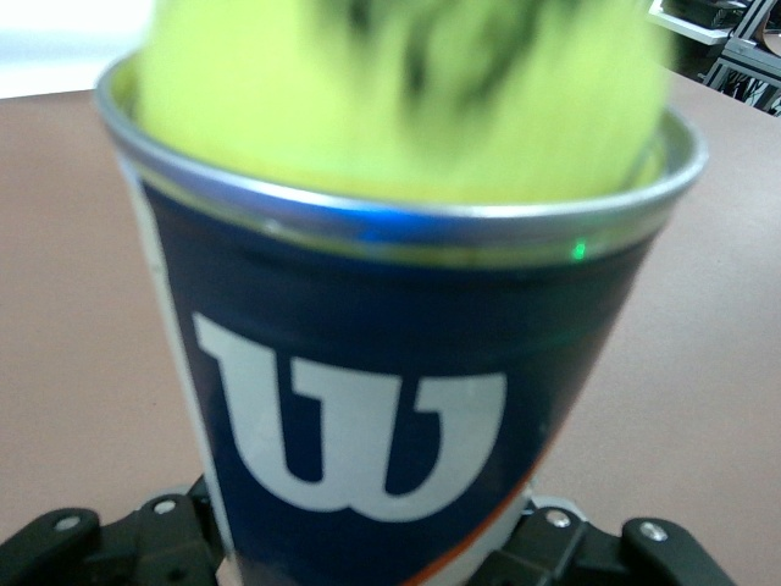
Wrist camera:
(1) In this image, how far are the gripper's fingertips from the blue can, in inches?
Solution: 4.1 in
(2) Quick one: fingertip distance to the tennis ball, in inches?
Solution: 4.9 in
